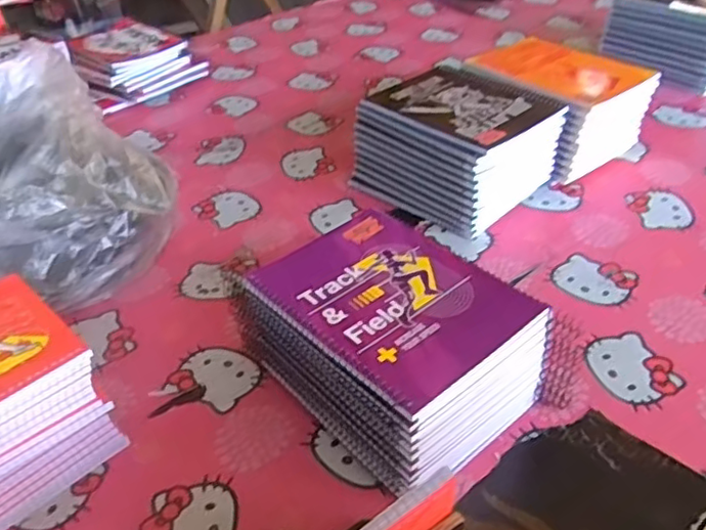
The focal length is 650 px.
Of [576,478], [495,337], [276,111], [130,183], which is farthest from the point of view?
[276,111]

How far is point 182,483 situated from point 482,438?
246mm

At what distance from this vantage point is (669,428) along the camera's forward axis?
21.11 inches

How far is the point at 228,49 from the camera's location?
1.30 meters

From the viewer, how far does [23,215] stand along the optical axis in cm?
60.9

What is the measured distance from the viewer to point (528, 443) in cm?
53.3

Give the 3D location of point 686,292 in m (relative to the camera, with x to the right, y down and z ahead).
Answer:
(0.349, 0.028, 0.679)

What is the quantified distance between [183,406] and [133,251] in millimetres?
200

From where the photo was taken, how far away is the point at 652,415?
548 mm

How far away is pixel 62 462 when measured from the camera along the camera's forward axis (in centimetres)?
51.1

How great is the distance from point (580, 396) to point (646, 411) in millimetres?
54

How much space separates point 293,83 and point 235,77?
0.379ft

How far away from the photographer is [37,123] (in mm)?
637

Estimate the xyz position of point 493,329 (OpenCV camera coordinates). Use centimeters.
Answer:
(10.2, 4.7, 46.9)

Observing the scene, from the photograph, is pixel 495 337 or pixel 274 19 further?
pixel 274 19

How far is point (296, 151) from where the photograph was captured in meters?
0.95

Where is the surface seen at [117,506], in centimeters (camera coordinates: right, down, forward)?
(-18.5, 19.0, 50.8)

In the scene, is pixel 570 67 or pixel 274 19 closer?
pixel 570 67

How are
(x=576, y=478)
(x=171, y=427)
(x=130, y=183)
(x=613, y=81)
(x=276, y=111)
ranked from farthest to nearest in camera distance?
(x=276, y=111) > (x=613, y=81) > (x=130, y=183) > (x=171, y=427) > (x=576, y=478)

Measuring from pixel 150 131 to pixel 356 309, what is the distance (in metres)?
0.67

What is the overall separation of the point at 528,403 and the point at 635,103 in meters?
0.47

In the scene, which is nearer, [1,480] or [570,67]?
[1,480]

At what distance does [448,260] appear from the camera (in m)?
0.55
